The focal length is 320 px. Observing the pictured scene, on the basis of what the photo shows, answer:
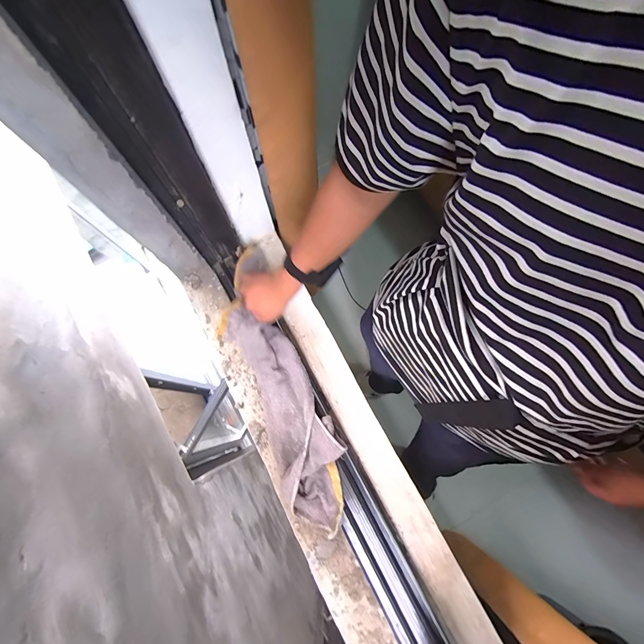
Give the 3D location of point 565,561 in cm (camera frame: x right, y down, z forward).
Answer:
(96.8, 95.3, 129.1)

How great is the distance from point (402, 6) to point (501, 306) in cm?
22.0

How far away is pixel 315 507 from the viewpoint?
0.609m

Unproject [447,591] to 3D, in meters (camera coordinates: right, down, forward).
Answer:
(0.227, 0.487, 0.586)

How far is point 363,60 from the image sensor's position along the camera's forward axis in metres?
0.266

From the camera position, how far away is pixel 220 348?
0.716 meters

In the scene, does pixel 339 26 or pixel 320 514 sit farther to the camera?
pixel 339 26

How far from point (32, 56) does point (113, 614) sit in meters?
1.074

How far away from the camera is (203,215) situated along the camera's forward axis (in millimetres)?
589

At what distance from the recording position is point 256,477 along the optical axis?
2.368 m

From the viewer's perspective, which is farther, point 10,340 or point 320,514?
point 10,340

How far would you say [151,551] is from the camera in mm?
985

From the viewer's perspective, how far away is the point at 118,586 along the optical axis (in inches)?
32.22

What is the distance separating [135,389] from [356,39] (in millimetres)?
1609

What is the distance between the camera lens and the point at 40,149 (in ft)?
1.267

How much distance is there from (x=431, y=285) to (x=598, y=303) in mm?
192

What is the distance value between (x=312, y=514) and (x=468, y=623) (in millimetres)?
320

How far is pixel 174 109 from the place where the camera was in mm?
419

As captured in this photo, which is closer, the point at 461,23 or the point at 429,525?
the point at 461,23

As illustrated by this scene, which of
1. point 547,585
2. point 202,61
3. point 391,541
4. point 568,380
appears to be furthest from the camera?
point 547,585

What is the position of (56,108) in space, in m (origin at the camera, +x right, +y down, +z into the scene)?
(-0.295, -0.237, 0.360)

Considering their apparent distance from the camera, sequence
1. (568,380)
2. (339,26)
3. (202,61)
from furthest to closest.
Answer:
(339,26) → (202,61) → (568,380)

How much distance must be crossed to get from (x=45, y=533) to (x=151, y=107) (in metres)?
0.922
